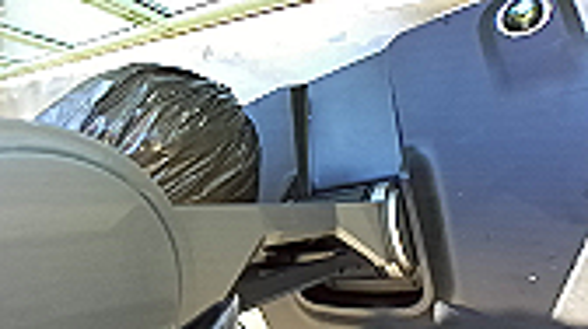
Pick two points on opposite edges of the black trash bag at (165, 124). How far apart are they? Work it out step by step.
Physical size ≈ 21.5 cm
Edges: (92, 81), (258, 179)
Size in the image = sqrt((258 - 92)^2 + (179 - 81)^2) = 193 px
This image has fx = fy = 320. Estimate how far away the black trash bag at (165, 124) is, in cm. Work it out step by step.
Distance = focal length * physical size / size in the image = 320 * 21.5 / 193 = 35.6 cm
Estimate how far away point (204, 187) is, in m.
0.341
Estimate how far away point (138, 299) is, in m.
0.145
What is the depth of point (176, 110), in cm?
33.8
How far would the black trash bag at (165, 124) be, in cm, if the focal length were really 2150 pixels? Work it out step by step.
Distance = focal length * physical size / size in the image = 2150 * 21.5 / 193 = 239.5 cm
